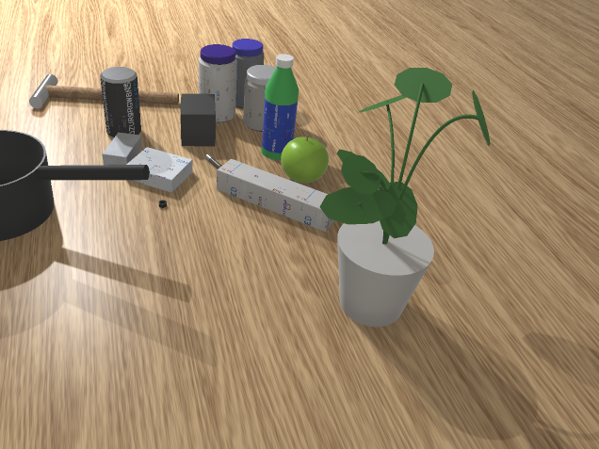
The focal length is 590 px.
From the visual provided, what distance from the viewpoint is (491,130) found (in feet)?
4.19

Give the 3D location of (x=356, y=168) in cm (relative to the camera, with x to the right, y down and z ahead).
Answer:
(6.5, -6.4, 67.2)

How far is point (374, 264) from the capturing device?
2.367 feet

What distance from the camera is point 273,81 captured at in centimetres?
102.2

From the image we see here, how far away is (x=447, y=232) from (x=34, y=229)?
2.143ft

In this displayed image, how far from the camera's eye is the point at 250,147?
3.706 ft

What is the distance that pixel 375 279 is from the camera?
0.72 metres

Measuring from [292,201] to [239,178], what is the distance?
3.95 inches

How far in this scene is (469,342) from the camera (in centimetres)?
78.6

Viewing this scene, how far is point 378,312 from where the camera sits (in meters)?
0.77

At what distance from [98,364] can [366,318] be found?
0.34 m

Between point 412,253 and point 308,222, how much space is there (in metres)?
0.24

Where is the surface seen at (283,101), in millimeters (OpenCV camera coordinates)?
(-27, -216, 1028)

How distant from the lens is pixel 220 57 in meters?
1.11

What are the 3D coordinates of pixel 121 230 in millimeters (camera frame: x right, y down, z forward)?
(-275, 9, 897)

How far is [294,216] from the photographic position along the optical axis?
95.6cm

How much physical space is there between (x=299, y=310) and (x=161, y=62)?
0.86 metres
